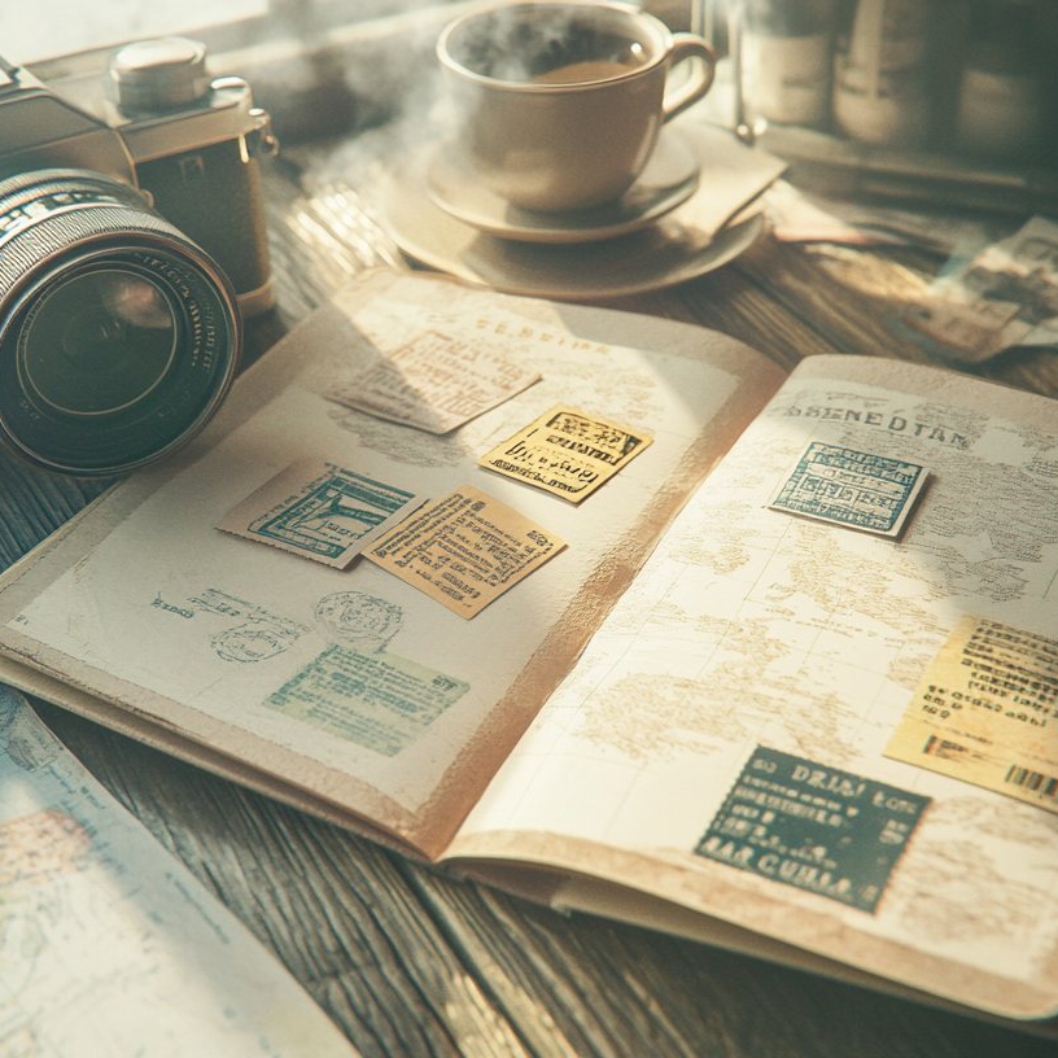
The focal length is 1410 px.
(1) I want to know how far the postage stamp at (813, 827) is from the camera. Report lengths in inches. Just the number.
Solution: 10.4
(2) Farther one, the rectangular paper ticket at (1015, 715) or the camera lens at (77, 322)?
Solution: camera lens
